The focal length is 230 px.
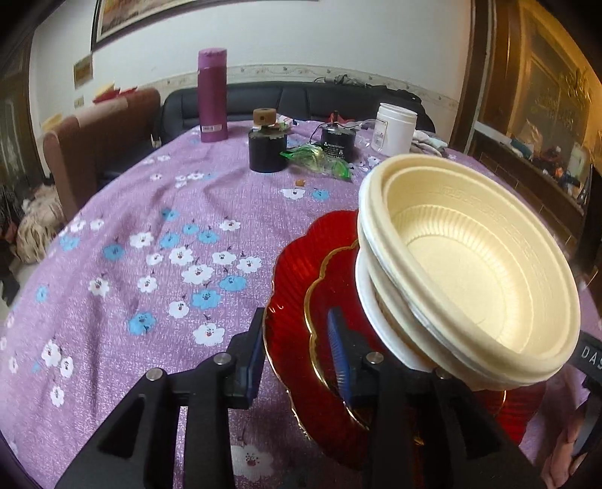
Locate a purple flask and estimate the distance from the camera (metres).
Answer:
[212,94], 0.369 metres

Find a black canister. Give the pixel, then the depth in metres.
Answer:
(338, 145), 0.346 metres

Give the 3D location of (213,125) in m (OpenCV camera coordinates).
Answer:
(-0.183, -0.271, 0.413)

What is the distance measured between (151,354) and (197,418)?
100 millimetres

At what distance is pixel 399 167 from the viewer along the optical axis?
11.6 centimetres

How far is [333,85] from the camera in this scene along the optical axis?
1.185 metres

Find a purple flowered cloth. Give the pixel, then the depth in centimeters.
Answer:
(149,245), 19.3 centimeters

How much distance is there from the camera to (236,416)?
0.101 meters

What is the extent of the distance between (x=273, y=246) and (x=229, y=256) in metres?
0.041

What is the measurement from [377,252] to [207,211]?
21.2 cm

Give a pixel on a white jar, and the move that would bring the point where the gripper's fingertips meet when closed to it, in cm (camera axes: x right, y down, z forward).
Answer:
(396, 129), offset (18.8, -27.7, 24.9)

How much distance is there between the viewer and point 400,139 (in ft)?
1.290

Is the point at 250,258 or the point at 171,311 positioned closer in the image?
the point at 171,311

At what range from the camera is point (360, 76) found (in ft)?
4.005

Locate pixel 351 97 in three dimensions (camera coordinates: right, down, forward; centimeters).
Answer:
(31.9, -96.6, 117.3)

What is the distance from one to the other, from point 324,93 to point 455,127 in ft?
3.174

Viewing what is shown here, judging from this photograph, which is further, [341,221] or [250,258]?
[250,258]

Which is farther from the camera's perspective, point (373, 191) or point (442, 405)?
point (373, 191)

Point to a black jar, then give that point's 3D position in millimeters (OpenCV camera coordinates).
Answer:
(266, 148), at (-46, -146, 298)

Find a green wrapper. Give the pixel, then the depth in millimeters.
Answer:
[319,160], 326 millimeters

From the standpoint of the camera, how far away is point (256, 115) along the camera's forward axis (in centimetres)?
28.3

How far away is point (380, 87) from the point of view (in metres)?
1.214

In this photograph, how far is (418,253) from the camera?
13.2cm
